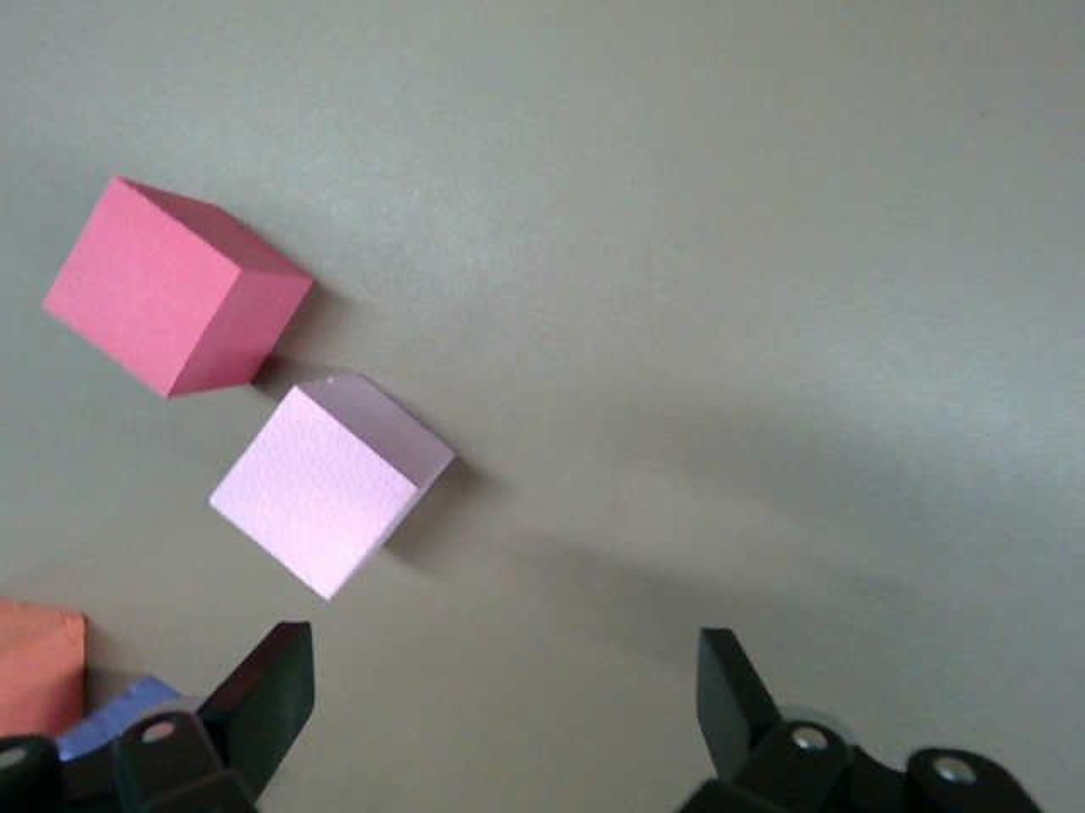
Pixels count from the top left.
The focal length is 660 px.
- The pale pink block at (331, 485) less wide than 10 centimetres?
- Yes.
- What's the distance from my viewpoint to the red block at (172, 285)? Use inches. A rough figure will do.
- About 10 inches.
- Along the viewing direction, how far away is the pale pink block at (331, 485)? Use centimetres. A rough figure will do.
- About 25 centimetres.
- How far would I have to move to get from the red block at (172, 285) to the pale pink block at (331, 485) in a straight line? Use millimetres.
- About 96 millimetres.
